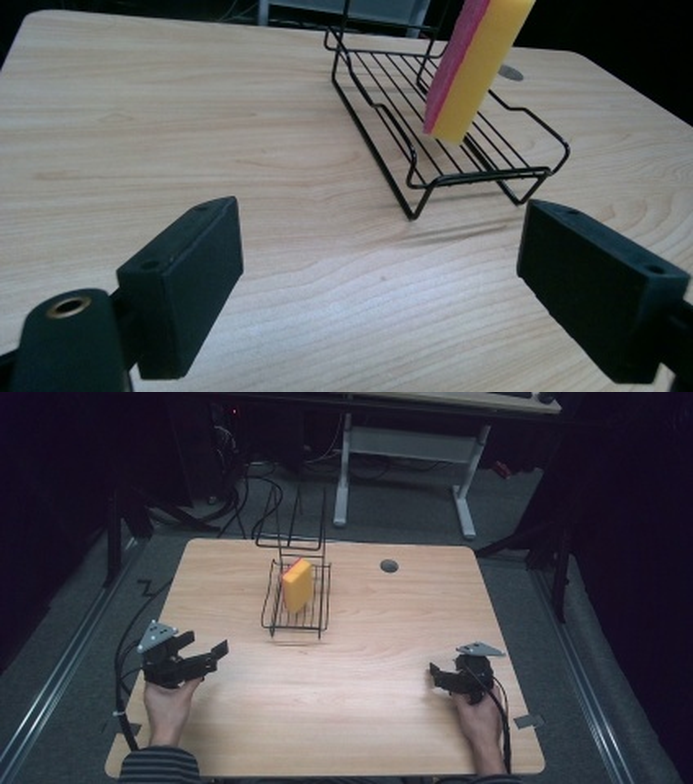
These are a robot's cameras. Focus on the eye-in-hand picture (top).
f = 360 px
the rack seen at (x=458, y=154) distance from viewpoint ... 0.332 m
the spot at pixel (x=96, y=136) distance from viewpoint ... 0.245 m
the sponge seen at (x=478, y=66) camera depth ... 0.230 m
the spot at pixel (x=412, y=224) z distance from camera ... 0.257 m
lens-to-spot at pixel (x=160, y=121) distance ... 0.270 m
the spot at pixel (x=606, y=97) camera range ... 0.527 m
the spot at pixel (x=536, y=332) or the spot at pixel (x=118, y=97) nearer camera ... the spot at pixel (x=536, y=332)
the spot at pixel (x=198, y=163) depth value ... 0.251 m
